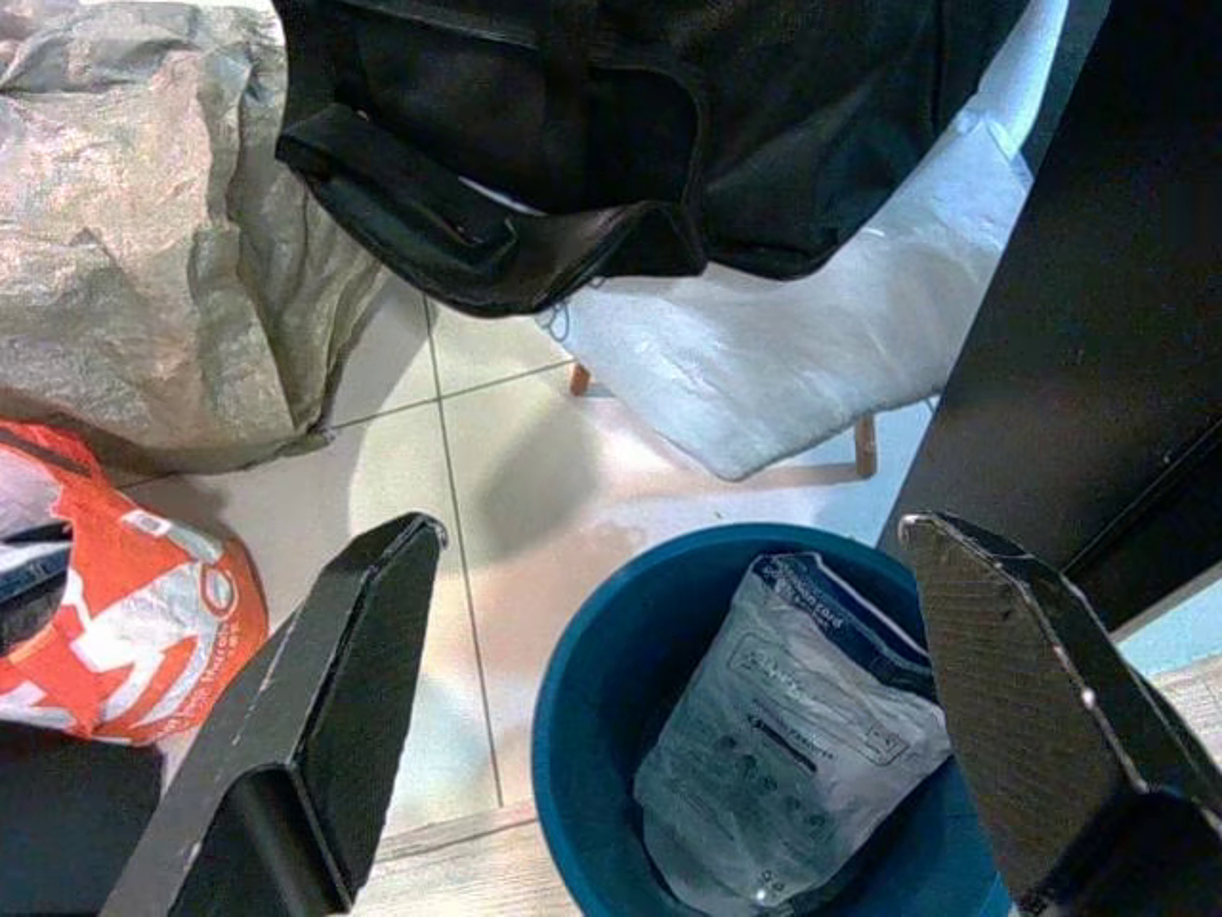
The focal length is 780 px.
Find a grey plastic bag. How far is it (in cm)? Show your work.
Position in the image: (793, 717)
Endpoints: (691, 677), (871, 833)
Span in the image = sqrt((871 - 691)^2 + (833 - 677)^2) = 238 px
Actual span: about 18.4 cm
Depth = focal length * actual span / span in the image = 780 * 18.4 / 238 = 60.3 cm
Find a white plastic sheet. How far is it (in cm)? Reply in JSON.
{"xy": [802, 365], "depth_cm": 61.1}
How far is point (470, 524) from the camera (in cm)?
91.3
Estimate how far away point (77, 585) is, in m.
0.602
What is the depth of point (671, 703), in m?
0.697
